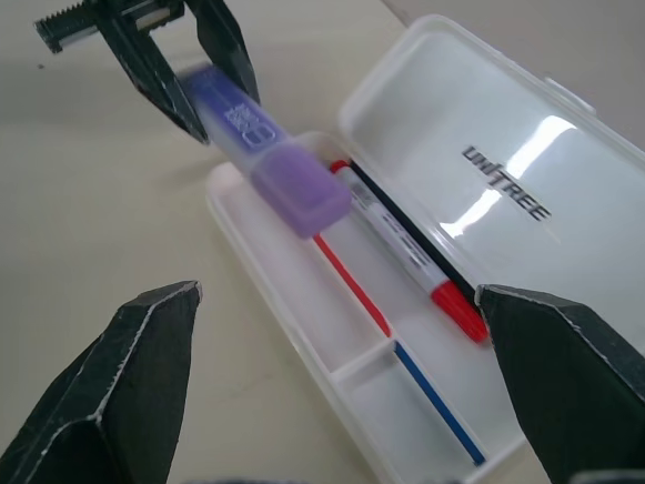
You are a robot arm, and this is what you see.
(1) How far would I have to move to get from the purple marker near (263, 142) to the blue strip near (434, 399) in a straight line?
Solution: 14 cm.
(2) The surface at (355, 220) and the surface at (560, 205): which one is nearer to the camera?
Solution: The surface at (560, 205).
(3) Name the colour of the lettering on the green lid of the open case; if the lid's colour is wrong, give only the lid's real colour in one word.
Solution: White
(4) Find which of the blue strip near (434, 399) and the surface at (574, 397) lies farther from the camera.
Solution: The blue strip near (434, 399).
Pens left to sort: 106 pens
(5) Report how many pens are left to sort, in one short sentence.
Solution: There are 106 pens left to sort.
(6) Depth reading at the surface at (531, 425)?
Solution: 8 cm.
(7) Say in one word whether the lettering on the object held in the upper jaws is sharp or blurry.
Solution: Blurry
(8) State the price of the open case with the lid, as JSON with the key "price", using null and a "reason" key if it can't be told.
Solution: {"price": null, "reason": "The price can't be told from the photo."}
